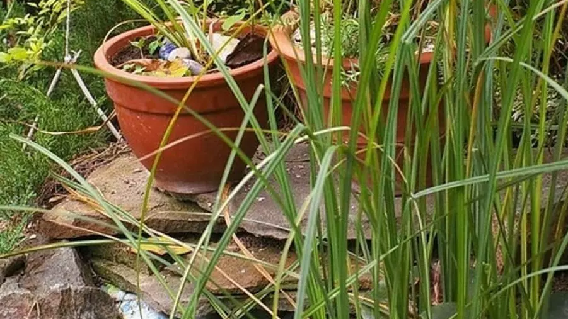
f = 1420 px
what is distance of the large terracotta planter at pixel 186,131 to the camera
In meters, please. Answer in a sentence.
In camera coordinates, the large terracotta planter at pixel 186,131 has a depth of 2.539 meters.
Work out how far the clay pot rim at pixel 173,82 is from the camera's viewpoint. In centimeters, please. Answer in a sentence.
The camera is separated from the clay pot rim at pixel 173,82 by 245.0 centimeters.
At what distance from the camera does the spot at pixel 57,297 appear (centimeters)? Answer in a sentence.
From the viewpoint of this photo, the spot at pixel 57,297 is 244.8 centimeters away.
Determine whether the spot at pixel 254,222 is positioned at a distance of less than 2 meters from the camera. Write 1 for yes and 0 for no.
0
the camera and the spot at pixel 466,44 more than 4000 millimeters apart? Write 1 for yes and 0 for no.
0
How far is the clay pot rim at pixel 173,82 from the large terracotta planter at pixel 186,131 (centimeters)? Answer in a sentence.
The direct distance between the clay pot rim at pixel 173,82 and the large terracotta planter at pixel 186,131 works out to 12.8 centimeters.
